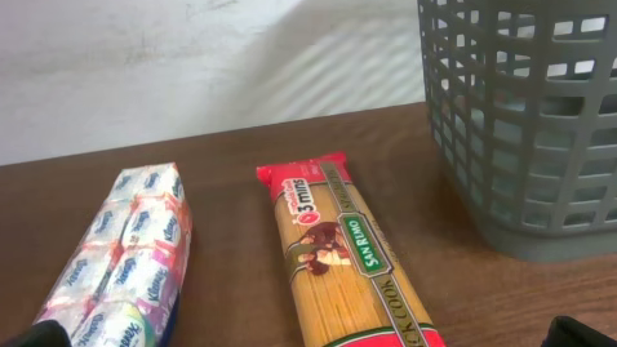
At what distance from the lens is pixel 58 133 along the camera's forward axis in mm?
607

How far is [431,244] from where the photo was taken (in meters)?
0.361

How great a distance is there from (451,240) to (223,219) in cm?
22.6

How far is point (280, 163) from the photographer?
20.70 inches

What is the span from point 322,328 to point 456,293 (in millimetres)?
114

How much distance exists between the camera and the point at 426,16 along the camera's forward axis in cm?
37.9

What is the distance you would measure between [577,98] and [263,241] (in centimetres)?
27.6

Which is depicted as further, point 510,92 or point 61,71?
point 61,71

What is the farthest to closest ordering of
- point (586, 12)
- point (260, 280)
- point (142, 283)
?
point (260, 280), point (142, 283), point (586, 12)

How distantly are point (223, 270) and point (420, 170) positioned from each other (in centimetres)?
23.9

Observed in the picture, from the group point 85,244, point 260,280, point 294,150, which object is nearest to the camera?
point 85,244

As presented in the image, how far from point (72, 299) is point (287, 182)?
20.9 centimetres

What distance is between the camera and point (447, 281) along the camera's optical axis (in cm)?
32.2

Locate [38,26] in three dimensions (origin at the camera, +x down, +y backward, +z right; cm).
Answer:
(-18.1, -54.3, -33.3)

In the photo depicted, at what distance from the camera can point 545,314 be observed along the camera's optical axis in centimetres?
28.3

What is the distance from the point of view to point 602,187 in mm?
282

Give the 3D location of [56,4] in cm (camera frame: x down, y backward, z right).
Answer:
(-20.5, -53.3, -30.5)

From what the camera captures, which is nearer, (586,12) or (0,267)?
(586,12)

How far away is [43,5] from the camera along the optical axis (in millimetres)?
533

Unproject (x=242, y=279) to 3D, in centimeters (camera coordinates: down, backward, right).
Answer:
(9.0, -35.6, -5.6)

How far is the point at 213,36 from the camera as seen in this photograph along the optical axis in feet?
1.860

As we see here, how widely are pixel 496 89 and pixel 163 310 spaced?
0.863 feet
